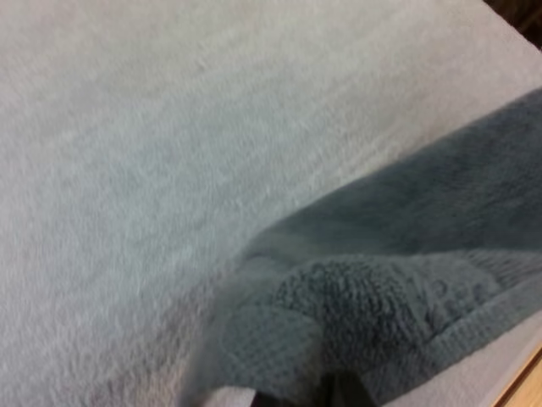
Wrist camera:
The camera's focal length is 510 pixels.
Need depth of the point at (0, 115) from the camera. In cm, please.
31.5 cm
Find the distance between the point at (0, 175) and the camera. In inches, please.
11.8 in
